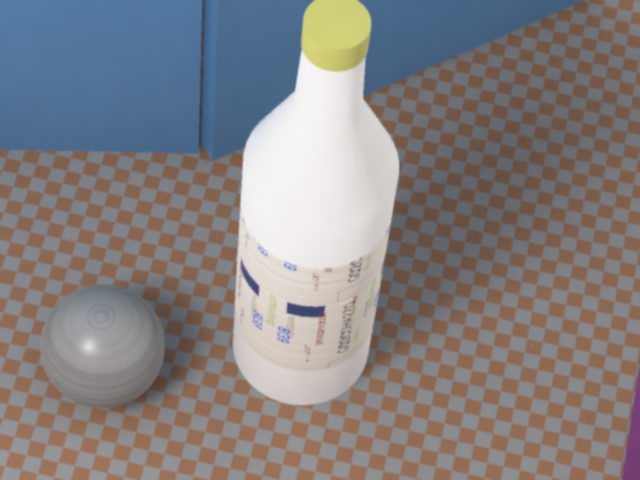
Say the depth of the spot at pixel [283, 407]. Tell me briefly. Maybe 119.9 cm.
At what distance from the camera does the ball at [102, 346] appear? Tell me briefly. Depth: 114.1 cm.
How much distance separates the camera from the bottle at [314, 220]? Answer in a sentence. I'd say 103.8 cm.
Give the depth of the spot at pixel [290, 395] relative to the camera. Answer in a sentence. The spot at pixel [290, 395] sits about 119.2 cm away.
